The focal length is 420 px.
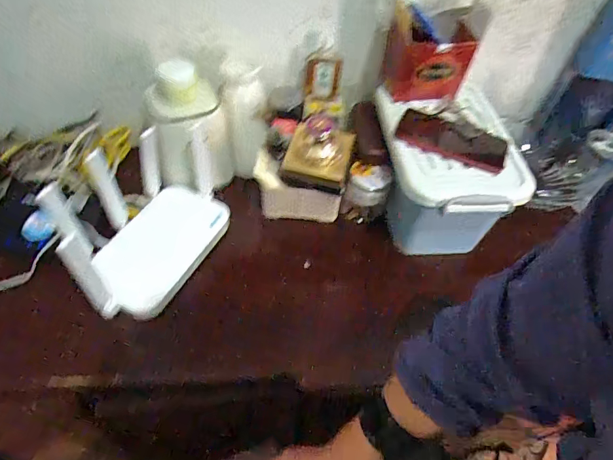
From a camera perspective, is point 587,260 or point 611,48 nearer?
point 587,260

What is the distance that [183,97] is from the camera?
2.054 feet

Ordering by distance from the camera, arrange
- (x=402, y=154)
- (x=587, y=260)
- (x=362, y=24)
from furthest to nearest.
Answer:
1. (x=362, y=24)
2. (x=402, y=154)
3. (x=587, y=260)

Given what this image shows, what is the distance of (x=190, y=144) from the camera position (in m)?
0.64

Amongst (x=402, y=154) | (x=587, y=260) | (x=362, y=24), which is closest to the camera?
(x=587, y=260)

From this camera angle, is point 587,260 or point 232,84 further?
point 232,84

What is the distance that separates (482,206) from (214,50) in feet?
1.58

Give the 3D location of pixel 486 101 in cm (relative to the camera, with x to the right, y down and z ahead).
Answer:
(32.7, -23.4, 75.5)

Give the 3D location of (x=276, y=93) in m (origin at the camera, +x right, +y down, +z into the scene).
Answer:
(-0.054, -0.241, 0.734)

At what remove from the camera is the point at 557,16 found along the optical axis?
0.66 m

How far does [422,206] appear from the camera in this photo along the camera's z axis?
573mm

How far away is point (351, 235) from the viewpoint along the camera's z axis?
731 millimetres

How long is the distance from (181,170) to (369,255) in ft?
1.16

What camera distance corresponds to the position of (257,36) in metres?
0.70

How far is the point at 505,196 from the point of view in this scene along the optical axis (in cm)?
56.7

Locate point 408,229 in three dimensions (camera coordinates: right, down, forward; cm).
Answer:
(15.5, 0.0, 62.7)

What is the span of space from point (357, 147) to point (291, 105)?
0.17 metres

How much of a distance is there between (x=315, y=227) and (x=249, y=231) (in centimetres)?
11.6

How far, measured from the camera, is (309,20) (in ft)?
2.22

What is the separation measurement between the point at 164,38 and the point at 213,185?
0.25m

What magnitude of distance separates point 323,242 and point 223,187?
0.650 feet

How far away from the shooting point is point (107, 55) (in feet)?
2.27

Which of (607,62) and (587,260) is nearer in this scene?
(587,260)
